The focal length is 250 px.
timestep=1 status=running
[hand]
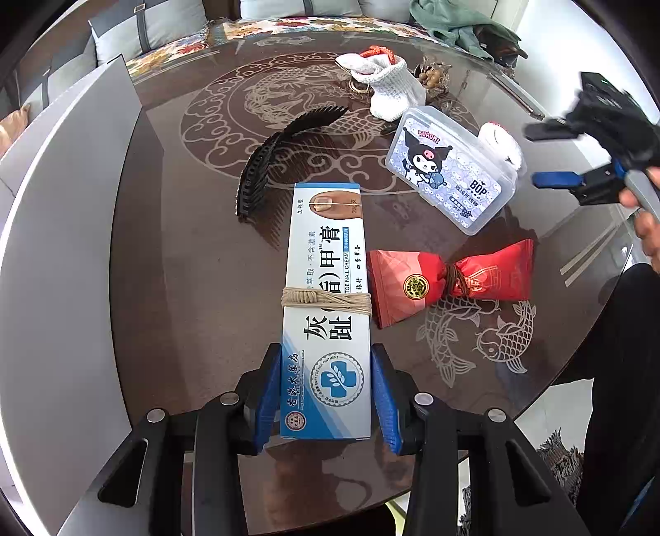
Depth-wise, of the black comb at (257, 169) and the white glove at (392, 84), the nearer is the black comb.
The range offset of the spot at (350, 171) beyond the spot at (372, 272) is 4.9 centimetres.
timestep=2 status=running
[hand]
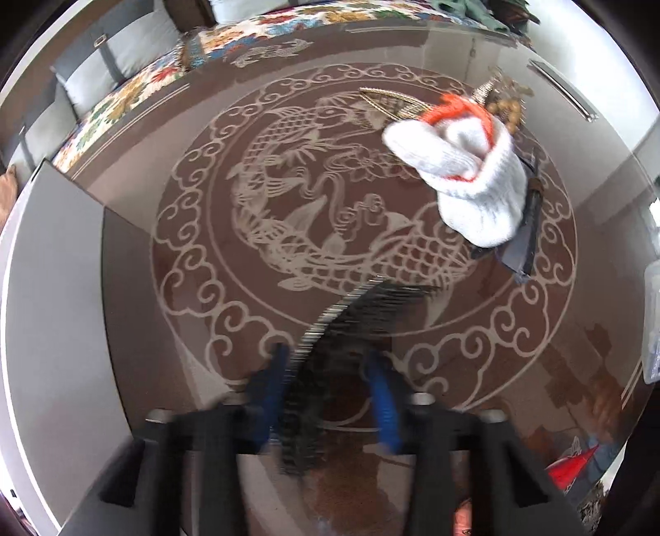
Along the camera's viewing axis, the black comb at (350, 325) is 13.2 centimetres out.
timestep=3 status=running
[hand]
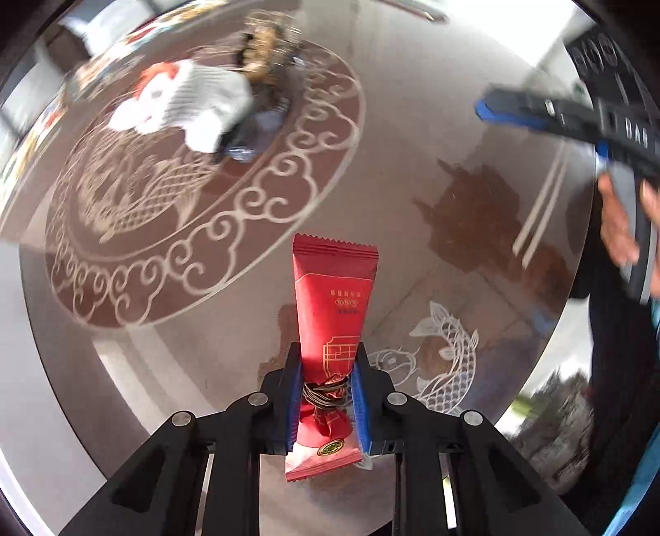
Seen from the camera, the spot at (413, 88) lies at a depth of 17.2 centimetres.
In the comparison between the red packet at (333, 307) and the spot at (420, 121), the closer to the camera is the red packet at (333, 307).
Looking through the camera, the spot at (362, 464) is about 12.6 centimetres away.
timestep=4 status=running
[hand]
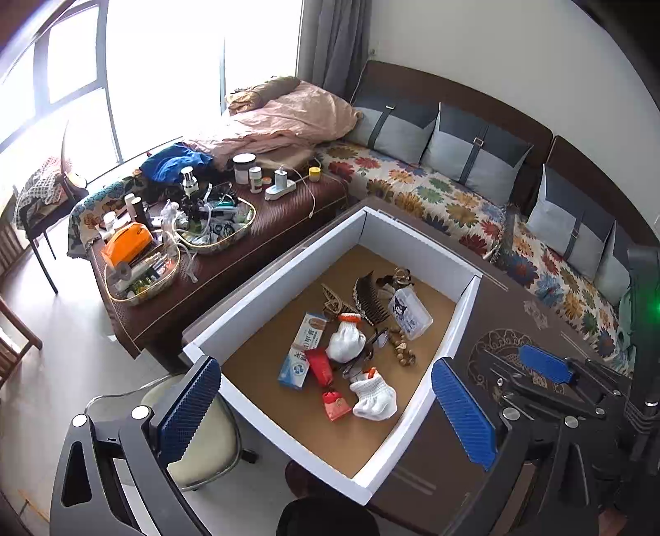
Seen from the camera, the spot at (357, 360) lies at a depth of 41.4 centimetres.
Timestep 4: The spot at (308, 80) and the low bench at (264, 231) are 130.0 centimetres apart.
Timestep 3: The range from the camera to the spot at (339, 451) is 10.5 centimetres.
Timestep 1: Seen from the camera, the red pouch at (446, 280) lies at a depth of 13.3 centimetres.
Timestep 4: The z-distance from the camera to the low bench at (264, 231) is 76.9 centimetres.
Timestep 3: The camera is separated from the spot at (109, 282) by 13.9 centimetres.
